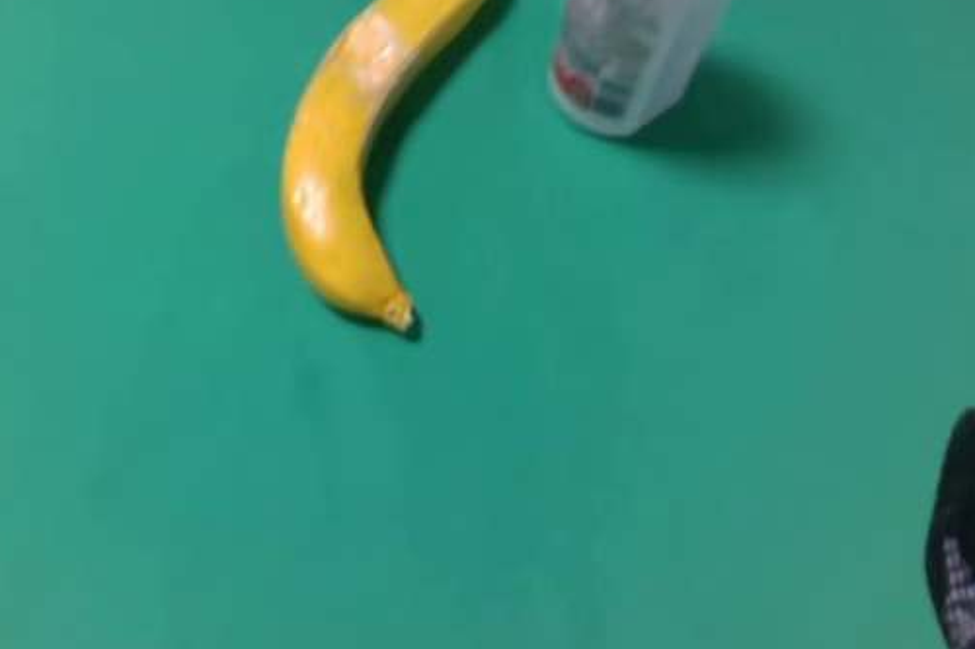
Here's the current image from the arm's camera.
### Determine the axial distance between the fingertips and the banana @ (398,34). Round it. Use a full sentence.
In the gripper's forward direction, the gap from the tips to the banana @ (398,34) measures 14 inches.

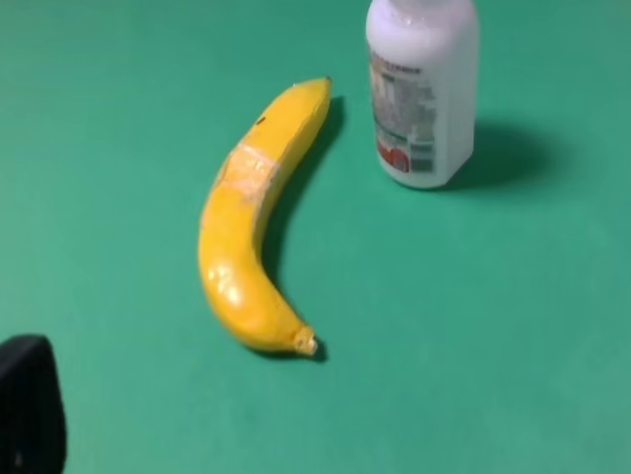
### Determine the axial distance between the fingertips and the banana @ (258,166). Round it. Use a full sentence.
In the gripper's forward direction, the gap from the tips to the banana @ (258,166) measures 12 inches.

